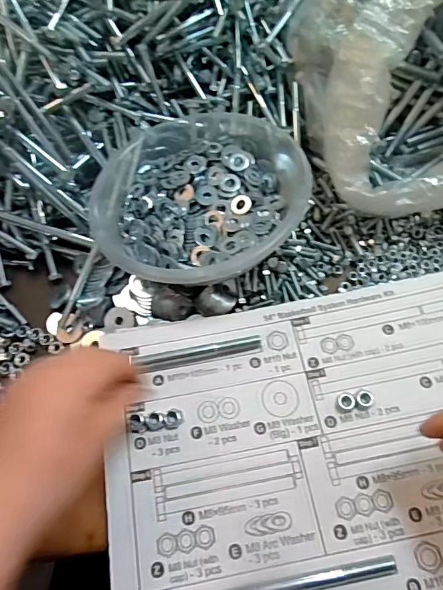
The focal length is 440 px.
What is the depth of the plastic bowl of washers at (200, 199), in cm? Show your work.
Edge pixels: (90, 198), (311, 198)
True span ≈ 20.6 cm
Span in the image = 311 − 90 = 221 px
Depth = focal length × true span ÷ span in the image = 440 × 20.6 ÷ 221 = 41.0 cm
